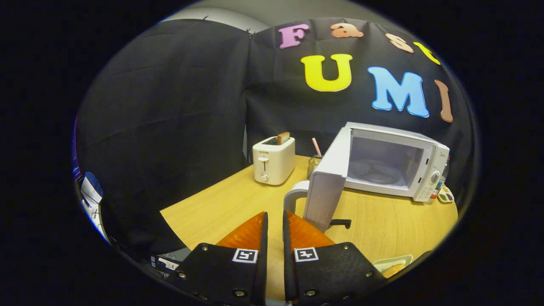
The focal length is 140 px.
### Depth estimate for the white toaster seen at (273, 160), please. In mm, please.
484

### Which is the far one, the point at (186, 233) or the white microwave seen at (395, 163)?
white microwave seen at (395, 163)

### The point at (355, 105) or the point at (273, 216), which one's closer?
point at (273, 216)

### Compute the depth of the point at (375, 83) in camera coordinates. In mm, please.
479

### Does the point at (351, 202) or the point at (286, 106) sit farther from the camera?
point at (286, 106)

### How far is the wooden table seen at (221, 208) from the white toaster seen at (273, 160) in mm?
257

